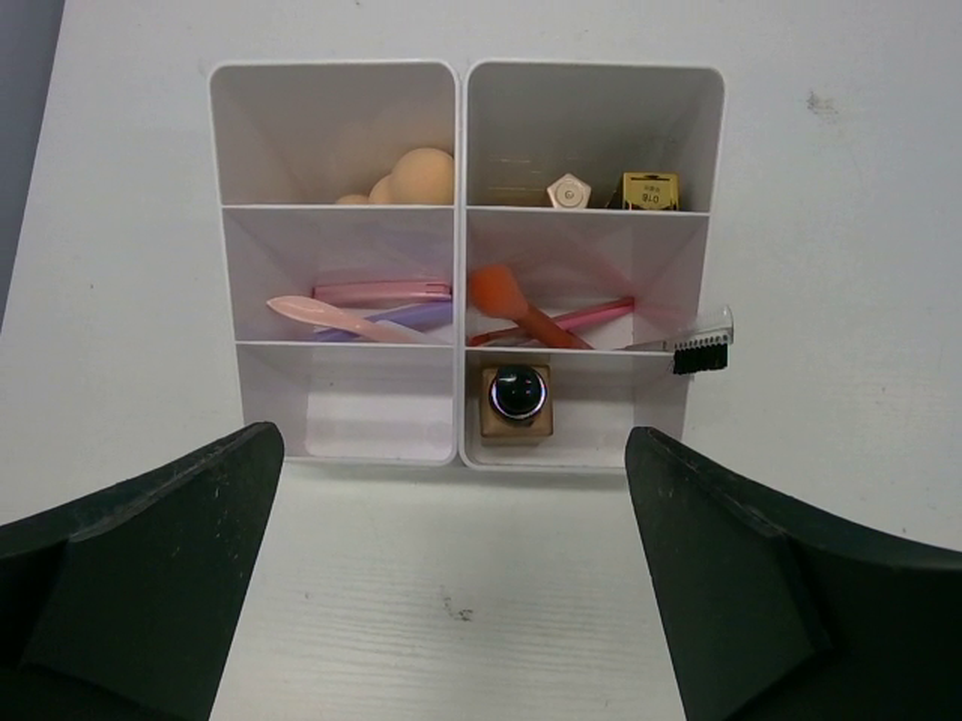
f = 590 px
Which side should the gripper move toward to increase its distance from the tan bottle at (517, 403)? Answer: left
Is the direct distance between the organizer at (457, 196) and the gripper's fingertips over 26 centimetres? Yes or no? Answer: No
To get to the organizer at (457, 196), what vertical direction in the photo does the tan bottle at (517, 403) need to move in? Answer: up
